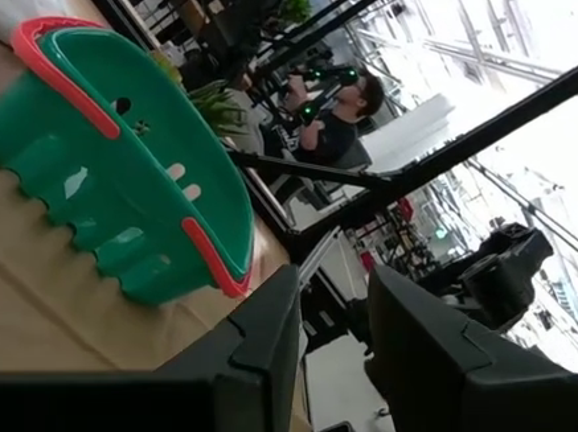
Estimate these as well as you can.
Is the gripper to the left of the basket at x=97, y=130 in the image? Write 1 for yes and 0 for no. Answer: 0
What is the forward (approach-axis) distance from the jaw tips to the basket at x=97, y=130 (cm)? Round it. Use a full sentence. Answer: Along the gripper's pointing direction, the basket at x=97, y=130 lies ahead of the fingertips by 16 centimeters.
